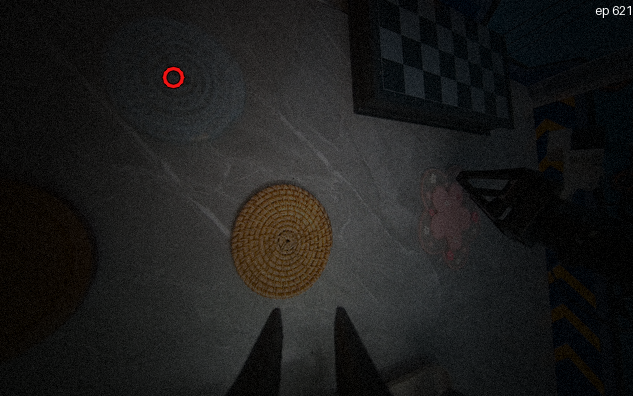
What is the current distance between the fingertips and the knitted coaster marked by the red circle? 211 millimetres
